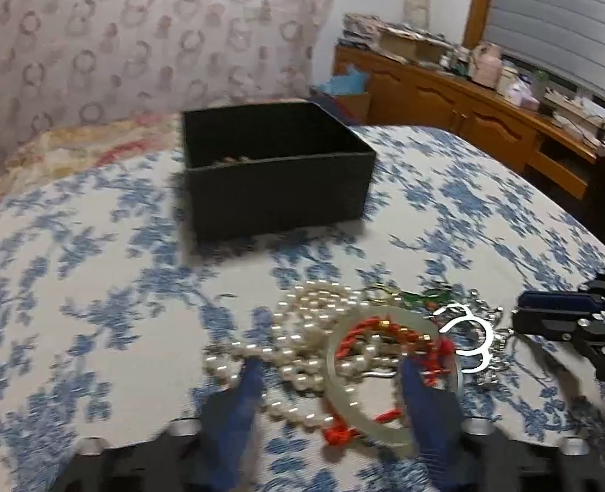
The distance between the camera and point (346, 4) comes out to 185.5 centimeters.
The nearer to the camera, of the black open box located at (273, 175) and the wooden sideboard located at (496, 121), is the black open box.
In the real scene, point (434, 377) and the black open box located at (273, 175) are separated by 14.8 centimeters, point to point.
The wooden sideboard located at (496, 121) lies at a distance from point (425, 79) of about 46.3 centimeters.
Looking at point (425, 79) and point (434, 377), what sits nearer the lens is point (434, 377).
Relative to the camera, point (360, 389) sits at a depth of 14.9 centimeters.
From the viewpoint of this photo, point (187, 240) is 22.4 centimeters away.
In camera coordinates, point (88, 50) has a depth of 136.4 centimeters.
